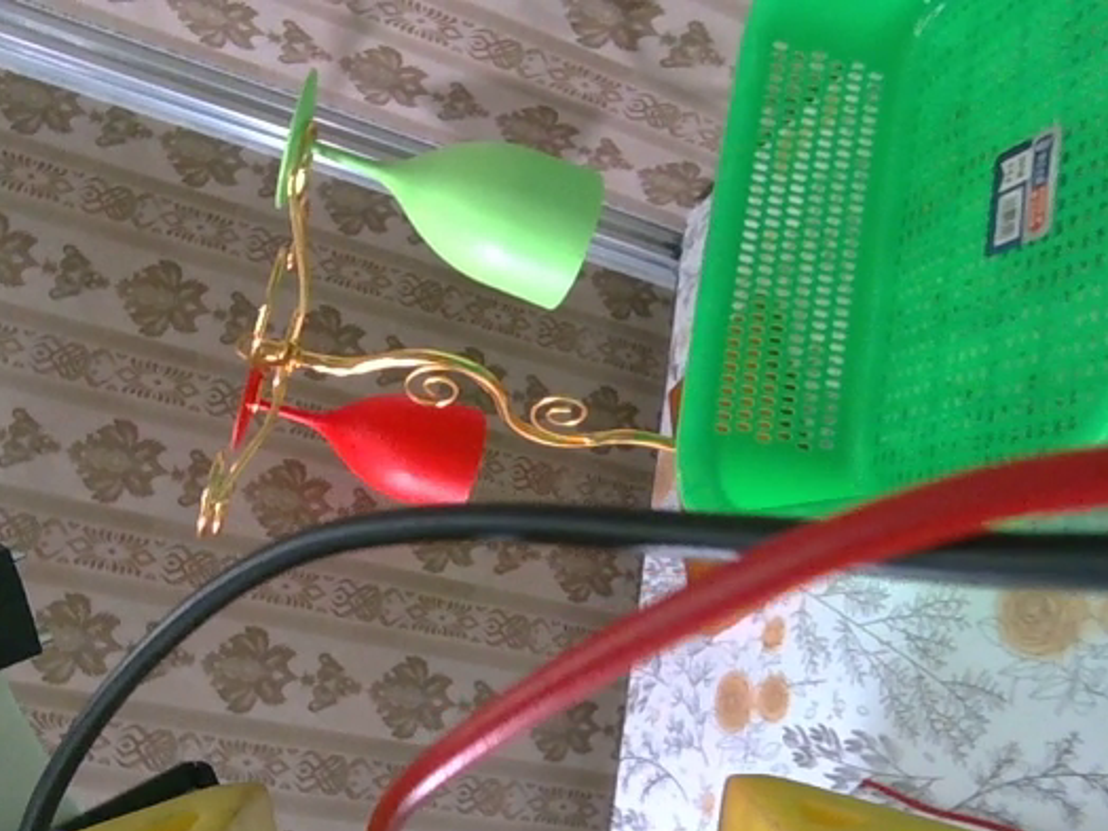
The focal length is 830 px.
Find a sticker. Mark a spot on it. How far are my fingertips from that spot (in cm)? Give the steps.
Where the fingertips would meet: at (498, 821), depth ≈ 9.3 cm
Sticker: at (1022, 165), depth ≈ 39.0 cm
Ahead = object depth - fingertip depth = 39.0 - 9.3 = 29.7 cm
Right of the fingertips ≈ 25.4 cm
Down from the fingertips ≈ -19.9 cm
Distance = √(ahead² + right² + down²) = √(29.7² + 25.4² + (-19.9)²) = 43.9 cm
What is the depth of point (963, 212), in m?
0.423
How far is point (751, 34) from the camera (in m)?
0.492
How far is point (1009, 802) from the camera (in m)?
0.335
